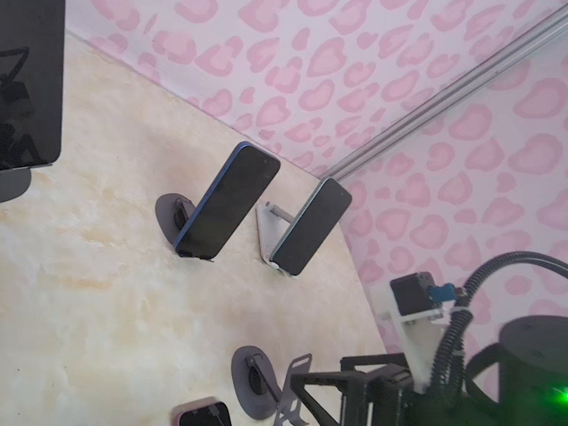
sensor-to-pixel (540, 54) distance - 0.839 metres
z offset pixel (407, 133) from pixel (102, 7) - 0.446 metres
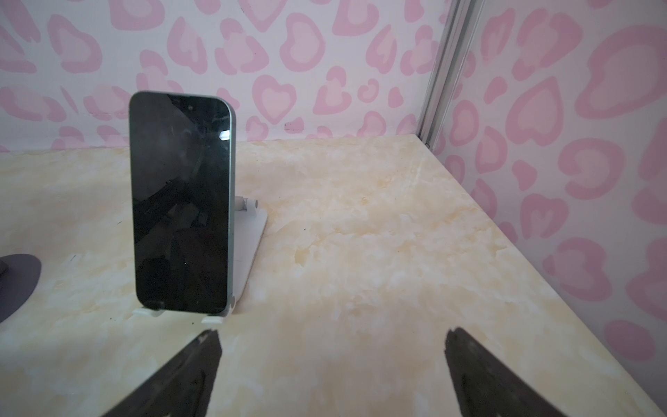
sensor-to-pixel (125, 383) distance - 0.162 metres
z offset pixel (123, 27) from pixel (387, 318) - 0.117 metres
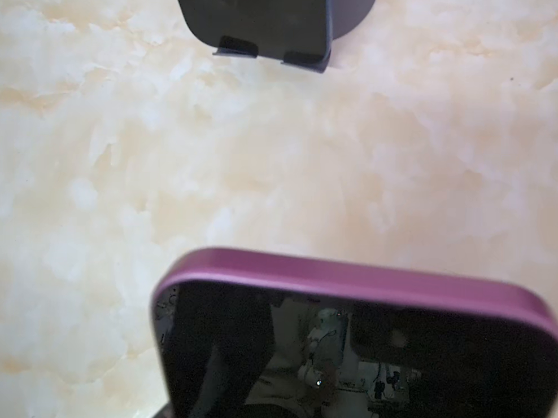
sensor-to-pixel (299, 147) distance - 0.191 metres
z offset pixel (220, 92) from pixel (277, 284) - 0.144 metres
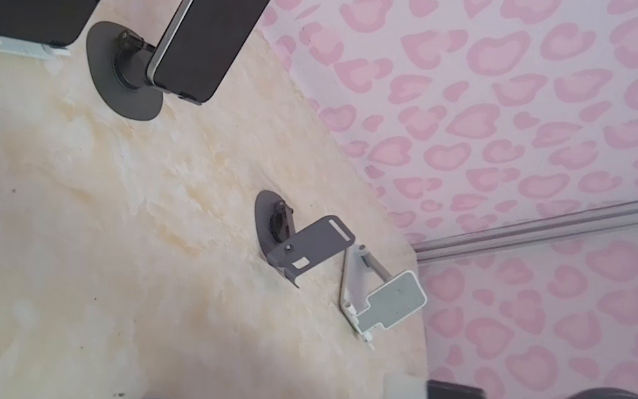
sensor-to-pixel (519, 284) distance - 0.965 metres
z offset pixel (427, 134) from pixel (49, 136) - 0.548 metres
